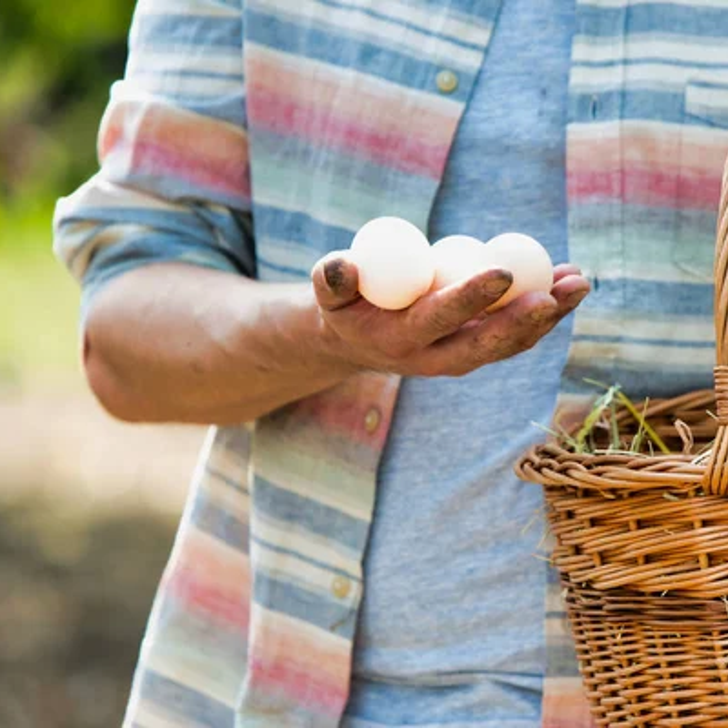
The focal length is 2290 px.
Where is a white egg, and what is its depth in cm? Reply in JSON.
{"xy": [392, 262], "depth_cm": 119.2}
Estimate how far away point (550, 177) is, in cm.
142.5
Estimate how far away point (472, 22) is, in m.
1.430
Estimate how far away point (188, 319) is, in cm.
140.9
